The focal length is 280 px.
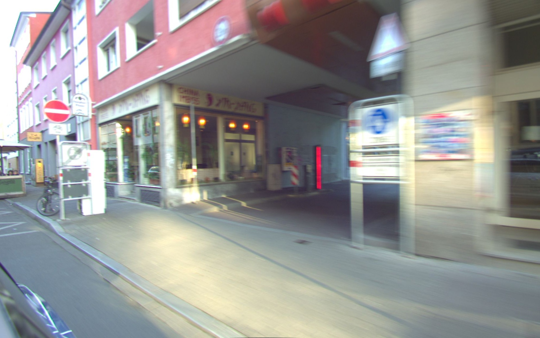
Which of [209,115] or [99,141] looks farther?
[99,141]

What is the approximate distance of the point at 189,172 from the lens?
9573 mm

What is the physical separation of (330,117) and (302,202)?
25.9 feet

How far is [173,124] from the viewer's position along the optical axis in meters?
8.78

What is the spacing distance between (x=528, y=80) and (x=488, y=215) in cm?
254

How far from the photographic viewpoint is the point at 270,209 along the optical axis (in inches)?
329

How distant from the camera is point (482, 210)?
11.1 feet

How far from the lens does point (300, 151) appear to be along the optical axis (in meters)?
13.9

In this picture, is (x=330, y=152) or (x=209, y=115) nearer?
(x=209, y=115)

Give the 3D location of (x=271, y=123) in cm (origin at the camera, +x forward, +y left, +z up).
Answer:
(1231, -24, 190)

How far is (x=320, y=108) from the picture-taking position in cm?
1301

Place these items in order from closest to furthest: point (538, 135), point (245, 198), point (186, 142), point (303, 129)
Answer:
1. point (538, 135)
2. point (186, 142)
3. point (245, 198)
4. point (303, 129)

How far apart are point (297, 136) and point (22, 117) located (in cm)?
2968

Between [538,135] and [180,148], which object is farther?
[180,148]

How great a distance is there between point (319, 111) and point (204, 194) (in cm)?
732

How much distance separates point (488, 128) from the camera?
3366 millimetres

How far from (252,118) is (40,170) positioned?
1891cm

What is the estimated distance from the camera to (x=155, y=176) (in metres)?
10.2

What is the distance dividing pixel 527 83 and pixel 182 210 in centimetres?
806

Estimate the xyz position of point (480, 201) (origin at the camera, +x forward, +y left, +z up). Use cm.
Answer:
(336, -257, -39)

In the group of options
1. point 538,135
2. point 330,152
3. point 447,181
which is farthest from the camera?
point 330,152

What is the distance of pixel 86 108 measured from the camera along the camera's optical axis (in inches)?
502

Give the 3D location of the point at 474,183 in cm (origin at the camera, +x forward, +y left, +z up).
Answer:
(340, -253, -19)
